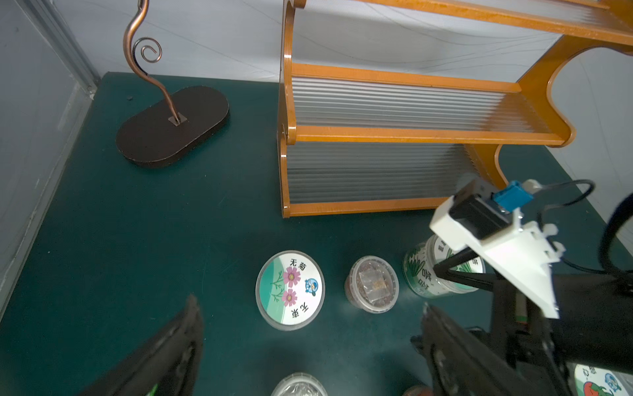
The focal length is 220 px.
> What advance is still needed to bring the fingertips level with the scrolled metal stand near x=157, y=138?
34.4 cm
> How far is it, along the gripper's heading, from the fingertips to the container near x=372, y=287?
15.5 cm
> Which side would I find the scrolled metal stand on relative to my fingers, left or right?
Left
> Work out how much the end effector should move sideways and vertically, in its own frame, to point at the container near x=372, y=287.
Right by 8.3 cm, down by 16.2 cm
